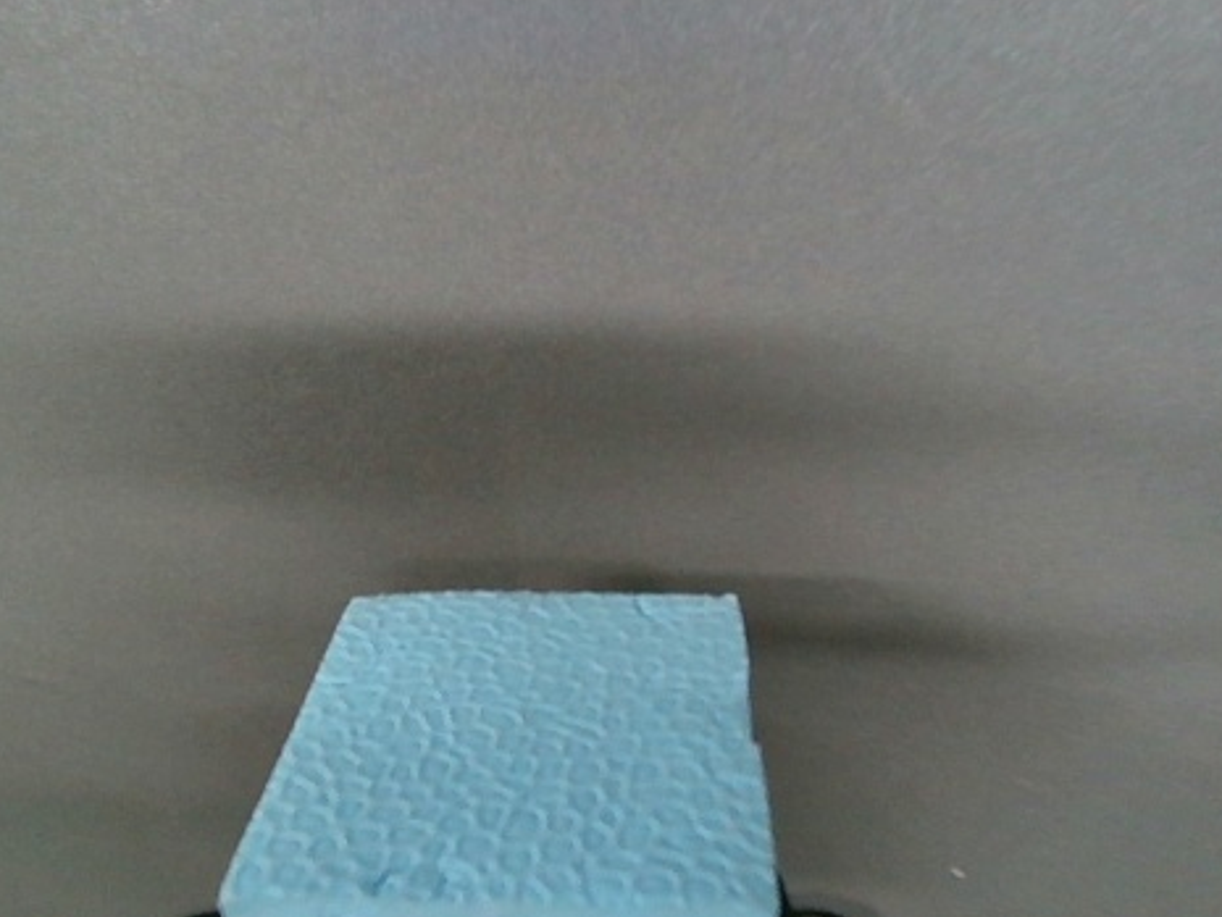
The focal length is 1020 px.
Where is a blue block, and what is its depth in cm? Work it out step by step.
Location: (516, 776)
Endpoints: (272, 778), (763, 790)
Size in the image = √((763 − 272)² + (790 − 778)²) = 491 px
True size ≈ 5.5 cm
Depth = focal length × true size / size in the image = 1020 × 5.5 / 491 = 11.4 cm
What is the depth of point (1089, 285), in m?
0.156
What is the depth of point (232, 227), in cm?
17.9
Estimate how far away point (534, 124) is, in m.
0.164
